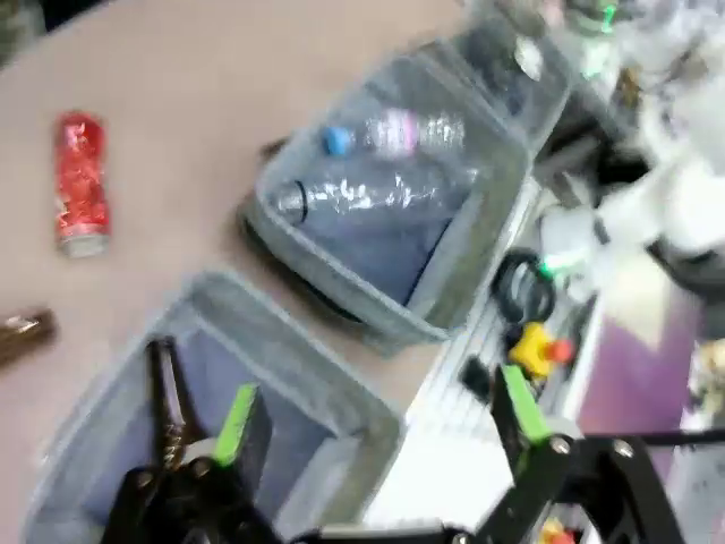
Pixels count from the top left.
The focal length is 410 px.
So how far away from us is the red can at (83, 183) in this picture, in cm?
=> 29.0cm
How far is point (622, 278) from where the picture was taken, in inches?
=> 34.7in
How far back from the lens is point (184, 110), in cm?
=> 38.8cm
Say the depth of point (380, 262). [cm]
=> 45.1cm
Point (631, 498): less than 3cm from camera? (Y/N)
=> N
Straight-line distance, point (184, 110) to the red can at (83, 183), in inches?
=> 5.8in
